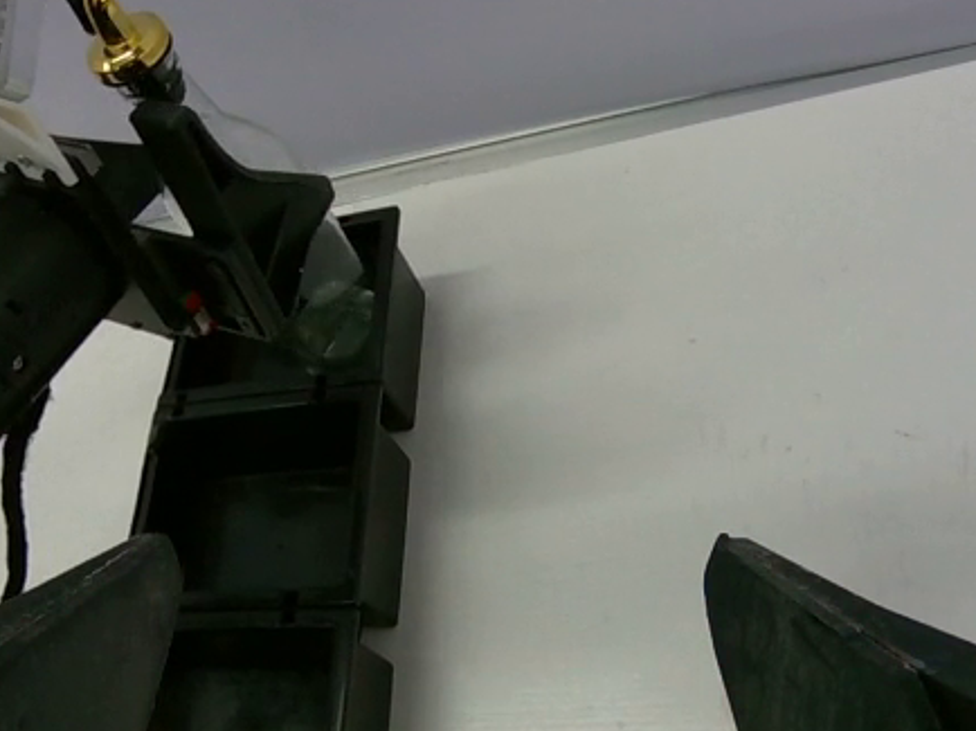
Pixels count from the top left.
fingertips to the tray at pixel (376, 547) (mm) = 303
